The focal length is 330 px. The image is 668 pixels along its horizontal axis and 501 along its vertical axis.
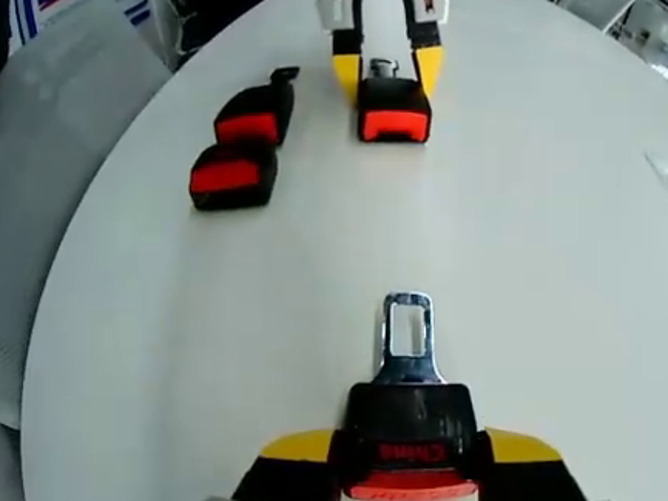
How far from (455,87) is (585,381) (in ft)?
0.926

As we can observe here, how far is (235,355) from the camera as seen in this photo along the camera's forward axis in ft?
0.476

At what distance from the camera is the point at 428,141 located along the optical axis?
225mm

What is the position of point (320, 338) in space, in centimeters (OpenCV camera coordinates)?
(-0.7, 4.0, 14.6)

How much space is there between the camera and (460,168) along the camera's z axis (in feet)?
0.677

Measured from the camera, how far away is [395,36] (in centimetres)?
38.1

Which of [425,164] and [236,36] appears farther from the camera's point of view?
[236,36]

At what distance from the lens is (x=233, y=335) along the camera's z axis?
0.495 feet

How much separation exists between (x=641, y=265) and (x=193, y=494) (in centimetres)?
29.9

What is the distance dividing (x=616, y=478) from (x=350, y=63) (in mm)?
320

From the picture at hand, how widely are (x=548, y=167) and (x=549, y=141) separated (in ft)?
0.143

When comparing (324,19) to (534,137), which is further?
(534,137)

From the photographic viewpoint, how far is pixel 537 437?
0.351 feet

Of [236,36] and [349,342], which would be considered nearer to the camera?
[349,342]

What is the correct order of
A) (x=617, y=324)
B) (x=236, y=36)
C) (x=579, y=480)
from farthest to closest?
1. (x=236, y=36)
2. (x=617, y=324)
3. (x=579, y=480)

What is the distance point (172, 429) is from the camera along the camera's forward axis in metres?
0.126

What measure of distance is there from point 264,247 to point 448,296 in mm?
101

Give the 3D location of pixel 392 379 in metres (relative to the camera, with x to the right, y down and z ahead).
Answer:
(0.023, 0.053, 0.124)

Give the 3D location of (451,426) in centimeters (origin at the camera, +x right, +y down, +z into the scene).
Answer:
(4.0, 6.2, 9.8)

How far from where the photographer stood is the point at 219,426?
0.126 m

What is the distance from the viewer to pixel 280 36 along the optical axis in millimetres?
408

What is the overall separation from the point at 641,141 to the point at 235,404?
470mm

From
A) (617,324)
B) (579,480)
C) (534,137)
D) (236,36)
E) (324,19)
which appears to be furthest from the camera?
(236,36)
